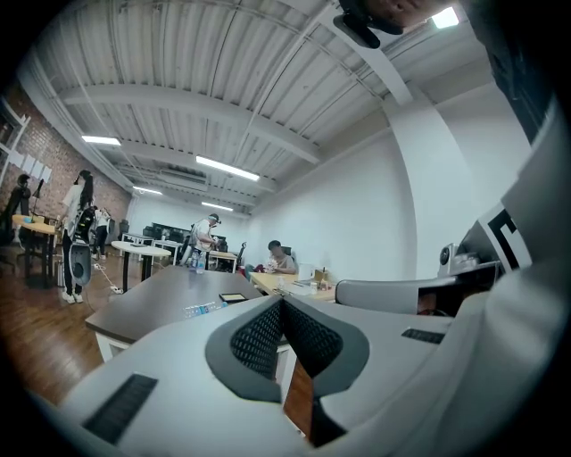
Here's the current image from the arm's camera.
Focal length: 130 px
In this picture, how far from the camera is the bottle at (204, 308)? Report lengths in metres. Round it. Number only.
0.5
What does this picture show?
It shows a wide-angle view of an indoor workspace with tables and several people, seen past a pale gripper with dark jaws.
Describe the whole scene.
A fisheye camera looks across a large room with white walls, a brick wall on the left, and a white beamed ceiling with bright strip lights. Several people are standing or sitting among tables on a brown wooden floor. A pale gripper with dark jaws fills the lower part of the view, in front of a dark table with bottles on it.
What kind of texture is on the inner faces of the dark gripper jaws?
A grid-like mesh texture
